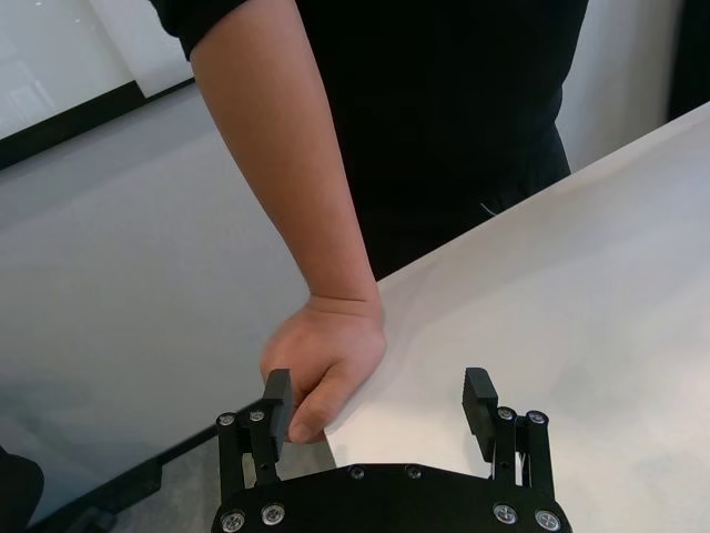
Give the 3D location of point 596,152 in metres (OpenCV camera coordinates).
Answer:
(0.872, -0.419, 1.527)

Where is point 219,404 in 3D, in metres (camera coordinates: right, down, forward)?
(-0.445, 0.454, 1.477)

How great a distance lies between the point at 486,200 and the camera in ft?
1.640

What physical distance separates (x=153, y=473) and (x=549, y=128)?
4.967 ft

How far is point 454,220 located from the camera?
50.4 centimetres

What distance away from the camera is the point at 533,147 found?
1.579 ft

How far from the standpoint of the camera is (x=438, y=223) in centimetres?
50.6

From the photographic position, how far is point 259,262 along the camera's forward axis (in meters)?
1.305

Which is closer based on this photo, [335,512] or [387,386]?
[335,512]

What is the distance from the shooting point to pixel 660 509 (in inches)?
7.15

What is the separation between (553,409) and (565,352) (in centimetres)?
4.2

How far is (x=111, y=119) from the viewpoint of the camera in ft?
3.340

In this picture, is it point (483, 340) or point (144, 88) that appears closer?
point (483, 340)

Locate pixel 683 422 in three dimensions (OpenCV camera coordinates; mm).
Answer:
(159, 72, 205)

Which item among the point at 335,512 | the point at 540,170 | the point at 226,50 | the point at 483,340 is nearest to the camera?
the point at 335,512

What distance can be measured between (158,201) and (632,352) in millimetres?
1138

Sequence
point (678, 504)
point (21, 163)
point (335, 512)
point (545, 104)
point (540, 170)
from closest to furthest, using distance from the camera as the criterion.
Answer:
point (335, 512) → point (678, 504) → point (545, 104) → point (540, 170) → point (21, 163)

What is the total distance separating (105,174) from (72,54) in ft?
0.877

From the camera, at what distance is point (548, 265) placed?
33.3 cm

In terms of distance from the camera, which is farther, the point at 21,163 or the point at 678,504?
the point at 21,163

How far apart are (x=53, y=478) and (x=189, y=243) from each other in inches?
36.06

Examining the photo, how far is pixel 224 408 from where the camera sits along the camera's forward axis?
1.490m

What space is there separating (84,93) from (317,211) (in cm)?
97.0
